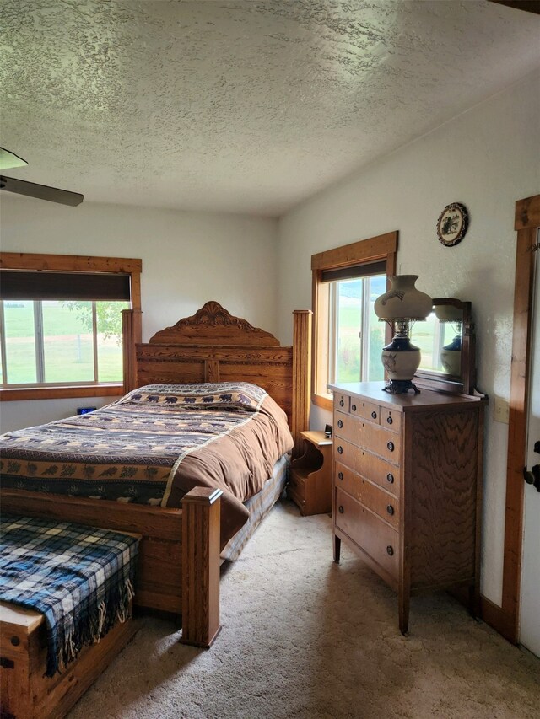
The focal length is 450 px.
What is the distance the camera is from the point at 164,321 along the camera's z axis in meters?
4.58

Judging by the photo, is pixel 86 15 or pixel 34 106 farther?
pixel 34 106

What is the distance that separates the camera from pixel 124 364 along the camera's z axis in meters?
4.24

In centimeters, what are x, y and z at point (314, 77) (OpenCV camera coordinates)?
(19, -124, 199)

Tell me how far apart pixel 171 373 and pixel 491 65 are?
3204mm

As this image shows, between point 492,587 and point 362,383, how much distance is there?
118 centimetres

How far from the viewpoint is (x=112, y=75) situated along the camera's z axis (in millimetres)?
1958

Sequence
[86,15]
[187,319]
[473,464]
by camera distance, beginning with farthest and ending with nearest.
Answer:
[187,319]
[473,464]
[86,15]

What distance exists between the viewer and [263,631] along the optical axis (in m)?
2.08

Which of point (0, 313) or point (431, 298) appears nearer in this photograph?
point (431, 298)

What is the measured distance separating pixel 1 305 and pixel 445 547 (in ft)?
13.8

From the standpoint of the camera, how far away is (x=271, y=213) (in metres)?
4.60

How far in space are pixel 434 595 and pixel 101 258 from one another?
3858mm

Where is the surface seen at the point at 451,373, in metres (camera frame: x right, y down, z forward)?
(0.95, 0.08, 2.37)

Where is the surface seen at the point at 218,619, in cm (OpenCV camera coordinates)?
(-24, 120, 209)

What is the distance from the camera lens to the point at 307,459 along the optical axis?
12.4ft

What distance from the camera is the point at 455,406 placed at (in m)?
2.10

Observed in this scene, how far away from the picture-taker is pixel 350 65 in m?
1.88

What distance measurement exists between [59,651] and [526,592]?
6.23 ft

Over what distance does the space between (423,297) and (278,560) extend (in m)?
1.73

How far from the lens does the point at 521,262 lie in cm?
198

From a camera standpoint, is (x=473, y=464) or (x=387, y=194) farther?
(x=387, y=194)

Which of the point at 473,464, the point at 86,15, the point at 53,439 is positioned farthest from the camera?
the point at 53,439
